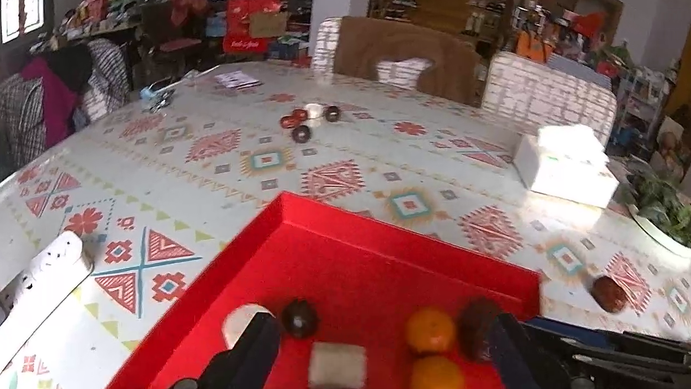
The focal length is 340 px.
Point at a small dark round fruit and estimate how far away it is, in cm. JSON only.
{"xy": [299, 318], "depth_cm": 20.5}
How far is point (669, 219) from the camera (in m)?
0.386
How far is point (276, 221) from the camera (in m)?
0.289
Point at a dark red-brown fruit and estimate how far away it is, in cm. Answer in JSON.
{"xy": [476, 329], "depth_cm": 21.6}
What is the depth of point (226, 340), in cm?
17.5
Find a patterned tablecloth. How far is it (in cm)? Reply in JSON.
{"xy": [331, 164], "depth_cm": 40.3}
